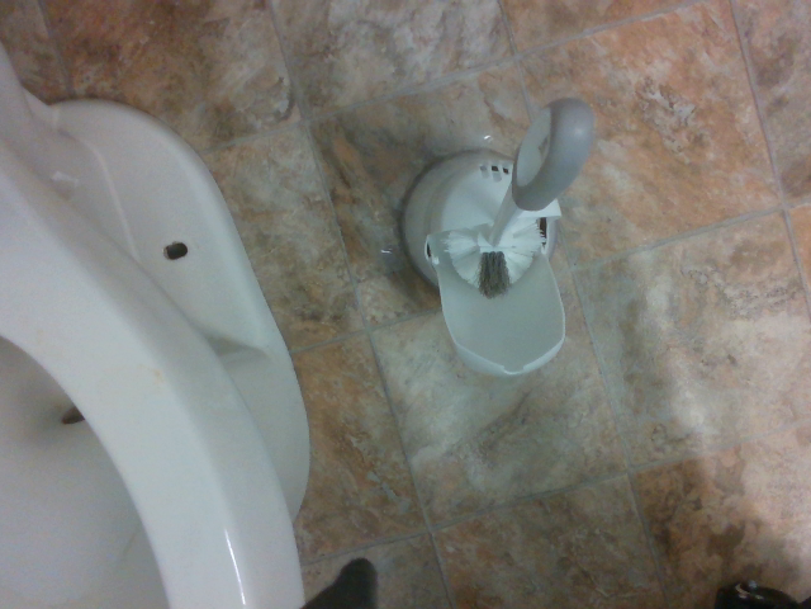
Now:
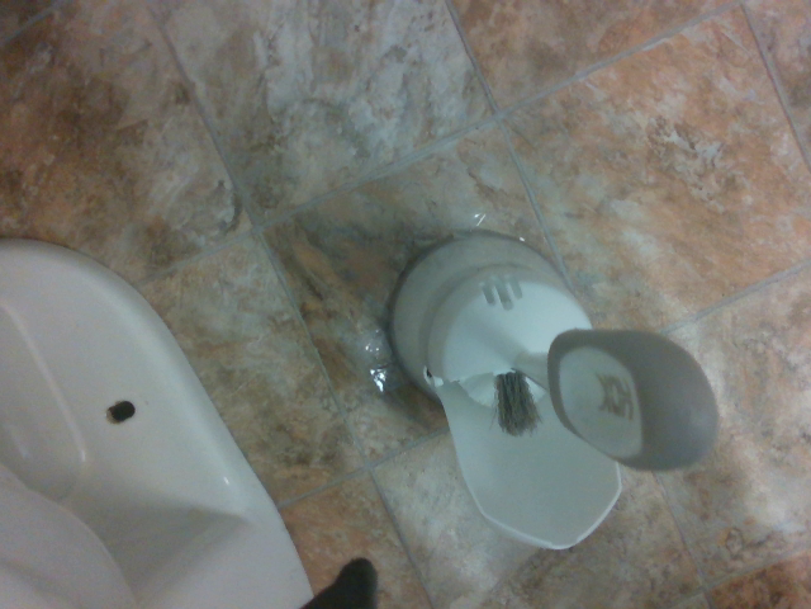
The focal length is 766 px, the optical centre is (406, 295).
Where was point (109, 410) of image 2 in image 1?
[166, 248]
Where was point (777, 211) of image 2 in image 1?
[733, 168]
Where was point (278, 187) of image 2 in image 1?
[327, 89]
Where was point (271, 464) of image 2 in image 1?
[289, 317]
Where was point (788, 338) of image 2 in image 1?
[728, 274]
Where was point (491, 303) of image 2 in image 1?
[484, 177]
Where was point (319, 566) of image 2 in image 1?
[317, 406]
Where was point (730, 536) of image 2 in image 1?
[656, 430]
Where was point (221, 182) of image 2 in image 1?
[281, 78]
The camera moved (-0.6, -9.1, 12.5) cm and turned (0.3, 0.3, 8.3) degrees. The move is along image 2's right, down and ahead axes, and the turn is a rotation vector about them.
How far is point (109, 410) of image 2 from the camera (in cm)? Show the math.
In image 1: (166, 248)
Lens distortion: small
With the camera's turn undone = (166, 248) rotated by (-0.3, -0.3, -8.3) degrees = (158, 287)
Parallax in y = 287 - 410 = -123 px
Pixels from centre = 287 - 295 = -8 px
Depth = (focal length * move down - pixels from centre * move ahead) / parallax = (766 * (-9.1) - (-8) * 12.5) / (-123) = (-6970.6 - (-100)) / (-123) = -6870.6 / (-123) = 55.9 cm
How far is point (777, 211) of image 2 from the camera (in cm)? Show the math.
In image 1: (733, 168)
Lens distortion: small
With the camera's turn undone = (733, 168) rotated by (-0.3, -0.3, -8.3) degrees = (707, 127)
Parallax in y = 127 - 211 = -84 px
Pixels from centre = 127 - 295 = -168 px
Depth = (focal length * move down - pixels from centre * move ahead) / parallax = (766 * (-9.1) - (-168) * 12.5) / (-84) = (-6970.6 - (-2100)) / (-84) = -4870.6 / (-84) = 58.0 cm
